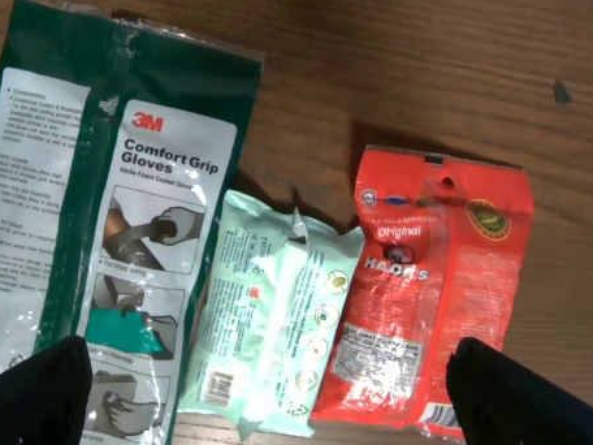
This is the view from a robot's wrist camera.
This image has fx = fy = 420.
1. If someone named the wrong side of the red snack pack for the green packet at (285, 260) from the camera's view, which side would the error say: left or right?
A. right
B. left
A
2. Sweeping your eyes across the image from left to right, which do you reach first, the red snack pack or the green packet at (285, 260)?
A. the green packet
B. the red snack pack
A
